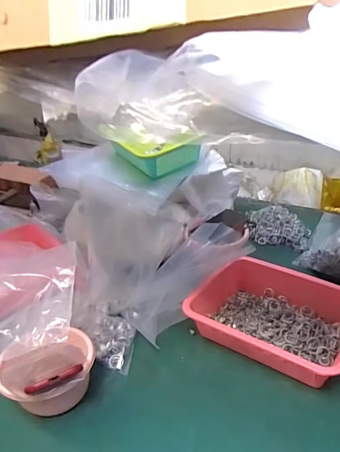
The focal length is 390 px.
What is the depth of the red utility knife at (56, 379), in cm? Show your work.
Opposite edges: (24, 393), (83, 367)
Real span parallel to the image plane: about 9.0 cm
Apparent span = sqrt((83 - 24)^2 + (393 - 367)^2) = 64 px
Distance from the camera = focal length * real span / apparent span = 390 * 9.0 / 64 = 54.8 cm
